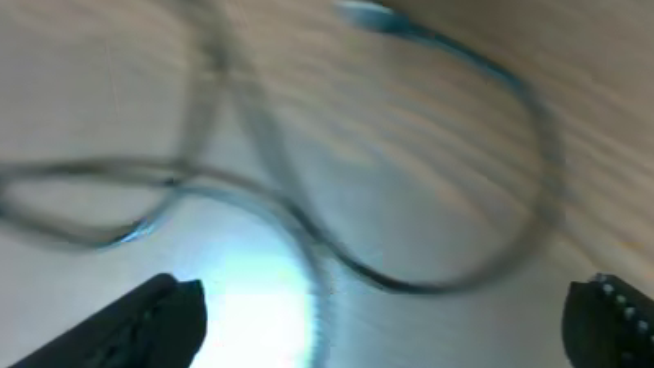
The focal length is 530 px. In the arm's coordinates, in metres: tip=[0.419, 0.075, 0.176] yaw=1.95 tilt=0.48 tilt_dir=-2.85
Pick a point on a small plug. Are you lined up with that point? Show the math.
Small plug: pixel (370, 13)
Going straight down, the gripper lands at: (369, 191)
Offset right in the image ≈ 0.000 m
Offset up in the image ≈ 0.092 m
Image right, in the arm's axes = (cos(yaw), sin(yaw)) = (cos(1.95), sin(1.95)) = (-0.370, 0.929)
Image up, in the arm's axes = (-sin(yaw), cos(yaw)) = (-0.929, -0.370)
Move = offset right · image right + offset up · image up = 0.000 · (-0.370, 0.929) + 0.092 · (-0.929, -0.370) = (-0.085, -0.034) m
Target = tip + move = (0.419, 0.075) + (-0.085, -0.034) = (0.334, 0.041) m
Distance to move = √((-0.085)² + (-0.034)²) = 0.092 m
Lined up (within 0.02 m)? 0.092 ≥ 0.02, so no
